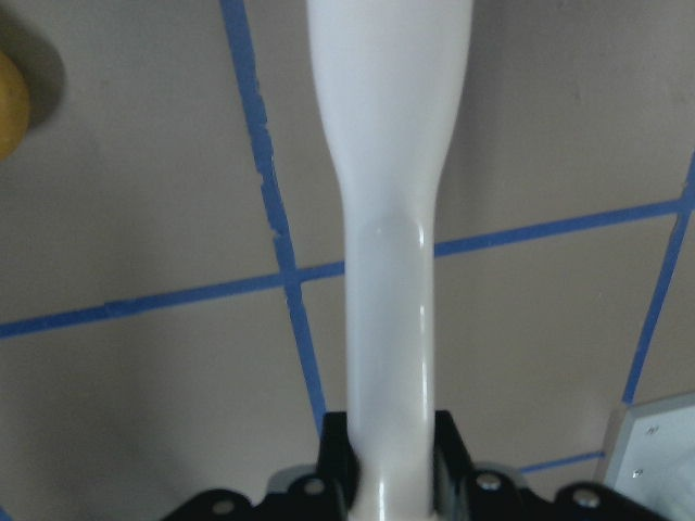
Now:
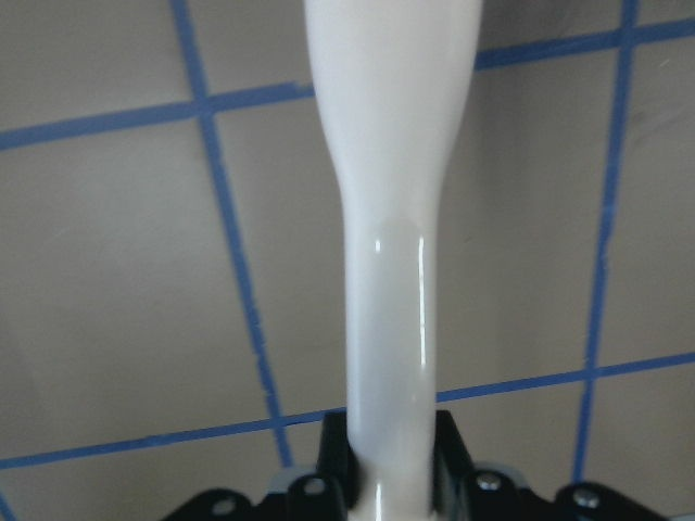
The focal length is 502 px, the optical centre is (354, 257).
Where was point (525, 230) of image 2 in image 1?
out of view
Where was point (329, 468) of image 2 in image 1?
on the gripper
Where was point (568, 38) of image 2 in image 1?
out of view
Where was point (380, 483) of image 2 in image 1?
moved
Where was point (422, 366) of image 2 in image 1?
moved
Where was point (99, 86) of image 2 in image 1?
out of view
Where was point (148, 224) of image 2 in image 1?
out of view
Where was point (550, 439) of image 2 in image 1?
out of view
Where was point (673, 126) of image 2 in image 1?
out of view
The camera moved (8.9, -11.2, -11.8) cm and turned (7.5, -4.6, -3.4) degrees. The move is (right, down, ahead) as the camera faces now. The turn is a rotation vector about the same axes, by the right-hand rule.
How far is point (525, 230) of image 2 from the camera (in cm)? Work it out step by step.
Match in image 1: out of view, so can't triangulate
Estimated depth ~ 33.9 cm
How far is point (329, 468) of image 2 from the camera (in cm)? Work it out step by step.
Match in image 1: it moves with the camera, so can't triangulate
Estimated depth ~ 12.3 cm
